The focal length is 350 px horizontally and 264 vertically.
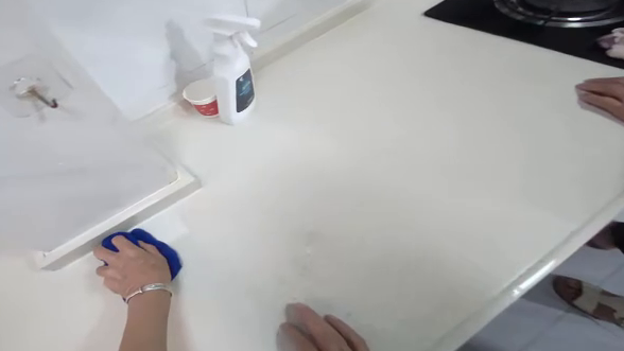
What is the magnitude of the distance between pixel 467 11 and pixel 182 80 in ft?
2.026

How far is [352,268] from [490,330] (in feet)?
2.992

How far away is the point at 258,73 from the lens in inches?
27.42

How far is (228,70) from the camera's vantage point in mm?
512

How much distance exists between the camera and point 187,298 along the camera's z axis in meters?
0.487

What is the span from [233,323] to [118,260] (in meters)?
0.184

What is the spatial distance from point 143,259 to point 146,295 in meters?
0.058

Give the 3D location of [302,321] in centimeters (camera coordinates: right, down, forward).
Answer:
(-1.9, 23.1, 47.7)

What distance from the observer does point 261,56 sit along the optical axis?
686 millimetres

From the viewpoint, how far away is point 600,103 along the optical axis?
2.320ft

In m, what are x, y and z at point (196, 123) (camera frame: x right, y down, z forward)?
(-0.217, -0.130, 0.636)

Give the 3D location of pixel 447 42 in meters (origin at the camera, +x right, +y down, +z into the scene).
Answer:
(0.253, -0.349, 0.773)

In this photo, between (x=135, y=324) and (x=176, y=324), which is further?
(x=176, y=324)

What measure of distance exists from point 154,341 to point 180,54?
53.5cm

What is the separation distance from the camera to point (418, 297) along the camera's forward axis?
1.725 feet

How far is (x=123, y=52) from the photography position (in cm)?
43.2

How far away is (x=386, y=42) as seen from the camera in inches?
29.86

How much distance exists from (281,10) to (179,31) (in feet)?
0.772

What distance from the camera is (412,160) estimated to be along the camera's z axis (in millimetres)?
628
